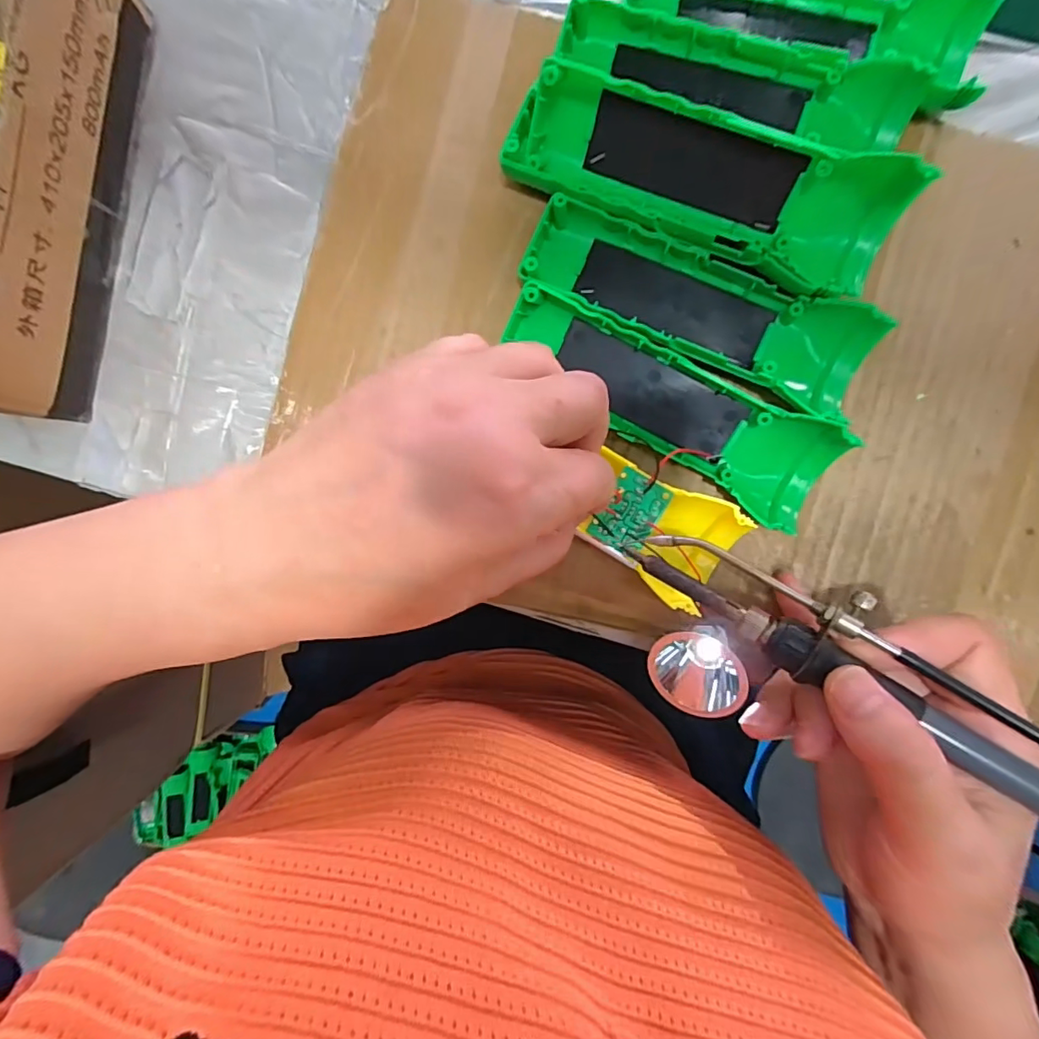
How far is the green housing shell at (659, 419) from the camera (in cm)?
24.8
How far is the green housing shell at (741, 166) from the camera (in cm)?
23.4
